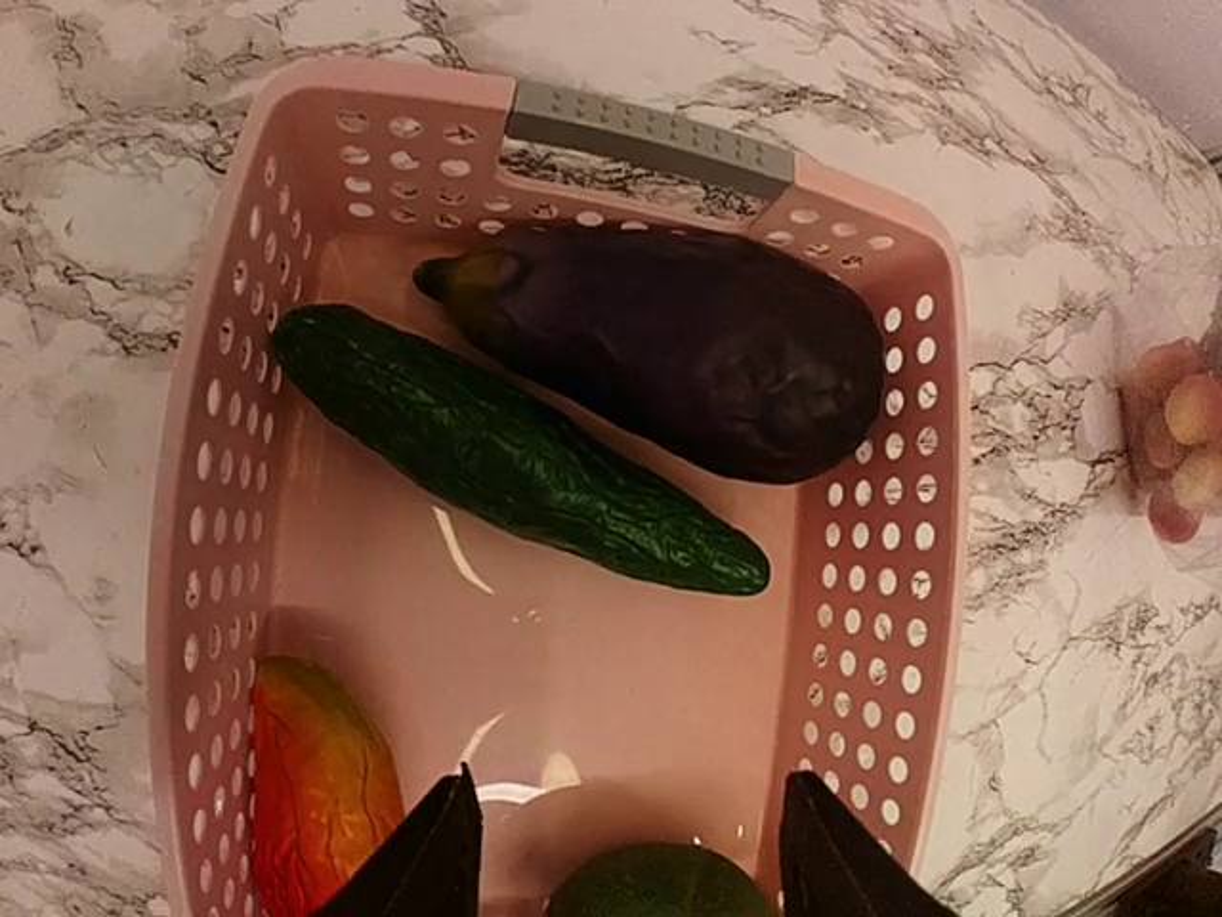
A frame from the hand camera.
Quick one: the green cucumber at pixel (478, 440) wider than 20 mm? yep
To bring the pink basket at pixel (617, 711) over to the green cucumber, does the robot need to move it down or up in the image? up
